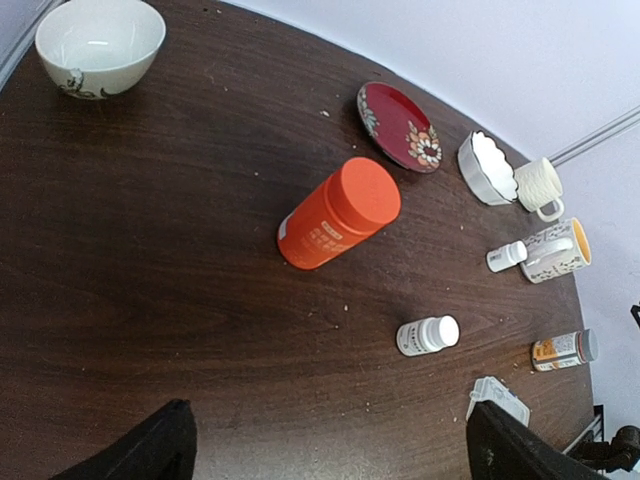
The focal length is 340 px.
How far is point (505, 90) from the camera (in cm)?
60.0
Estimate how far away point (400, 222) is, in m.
0.395
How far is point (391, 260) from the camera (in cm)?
36.7
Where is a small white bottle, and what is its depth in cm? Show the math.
Location: (427, 335)
Edges: (424, 319), (431, 352)
Apparent size = √((431 - 424)² + (352 - 319)²) = 34 px
Real size ≈ 3.2 cm
Distance = focal length · real size / apparent size = 340 · 3.2 / 34 = 32.0 cm
